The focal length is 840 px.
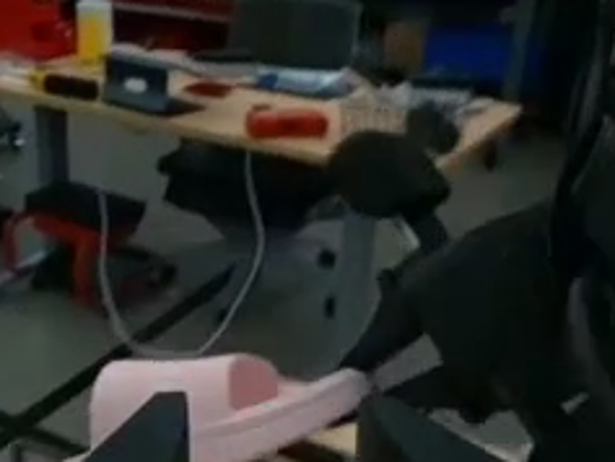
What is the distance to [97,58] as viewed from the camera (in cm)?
267.1

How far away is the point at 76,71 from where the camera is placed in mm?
2568

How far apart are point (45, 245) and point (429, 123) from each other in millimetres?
1520

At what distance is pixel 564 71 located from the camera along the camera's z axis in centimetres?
479.5

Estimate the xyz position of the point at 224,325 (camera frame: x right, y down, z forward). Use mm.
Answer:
(-289, 324, 2834)

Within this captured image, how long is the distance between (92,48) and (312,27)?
29.61 inches

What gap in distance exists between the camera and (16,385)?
2.416 meters

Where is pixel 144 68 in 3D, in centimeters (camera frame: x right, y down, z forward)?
(-44.8, -43.6, 227.2)

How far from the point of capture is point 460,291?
1.112ft

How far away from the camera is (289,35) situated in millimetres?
2950

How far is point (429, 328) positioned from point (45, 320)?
2621 millimetres

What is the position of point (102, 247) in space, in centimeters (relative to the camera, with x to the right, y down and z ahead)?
(-69.5, 5.8, 277.9)

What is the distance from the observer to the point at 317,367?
265.0 centimetres

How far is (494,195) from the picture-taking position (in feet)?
13.094

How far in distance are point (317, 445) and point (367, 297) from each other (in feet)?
5.965

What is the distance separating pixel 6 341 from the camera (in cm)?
262.9
